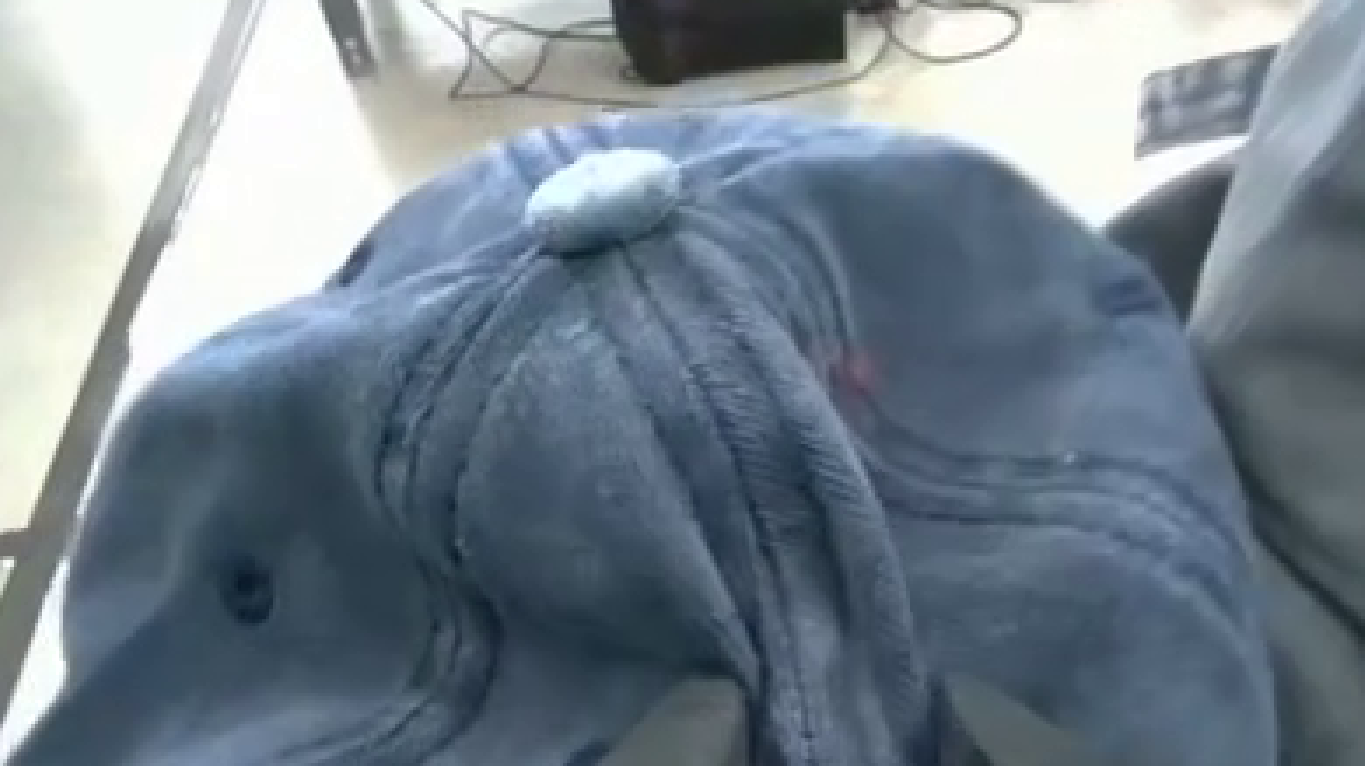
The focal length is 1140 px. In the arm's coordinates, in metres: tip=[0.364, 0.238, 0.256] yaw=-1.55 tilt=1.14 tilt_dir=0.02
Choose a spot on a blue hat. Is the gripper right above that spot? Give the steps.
Blue hat: at (638, 550)
Spot straight below the gripper: (856, 723)
Gap right in the picture ≈ -0.021 m
Gap up in the picture ≈ 0.010 m
Picture right, in the arm's axes = (cos(yaw), sin(yaw)) = (cos(-1.55), sin(-1.55)) = (0.021, -1.000)
Picture up, in the arm's axes = (-sin(yaw), cos(yaw)) = (1.000, 0.021)
Move = gap right × picture right + gap up × picture up = -0.021 × (0.021, -1.000) + 0.010 × (1.000, 0.021) = (0.010, 0.021) m
New position = tip + move = (0.364, 0.238) + (0.010, 0.021) = (0.374, 0.259) m
Distance to move = √(0.010² + 0.021²) = 0.023 m
Lined up (within 0.02 m)? 0.023 ≥ 0.02, so no
